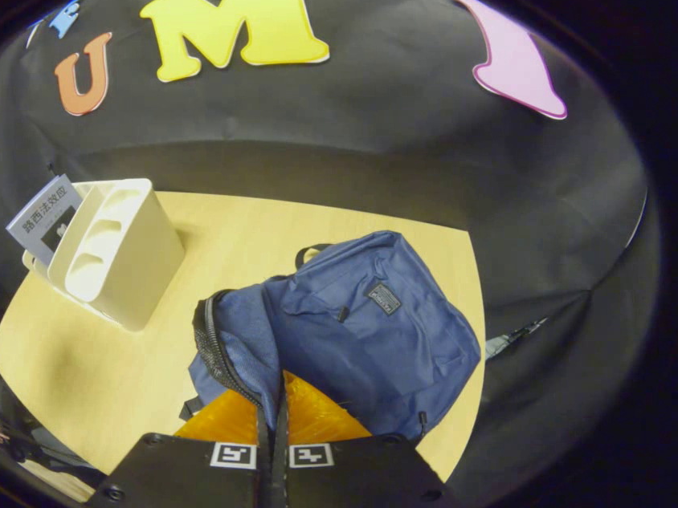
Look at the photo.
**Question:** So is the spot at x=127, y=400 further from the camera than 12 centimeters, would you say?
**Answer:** yes

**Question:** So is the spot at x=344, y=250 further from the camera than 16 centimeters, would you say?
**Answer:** yes

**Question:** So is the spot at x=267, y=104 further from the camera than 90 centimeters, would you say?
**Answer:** no

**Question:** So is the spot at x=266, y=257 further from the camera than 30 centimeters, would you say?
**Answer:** yes

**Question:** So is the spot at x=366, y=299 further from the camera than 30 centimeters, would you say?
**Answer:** yes

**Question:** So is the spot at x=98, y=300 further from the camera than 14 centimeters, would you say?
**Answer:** yes

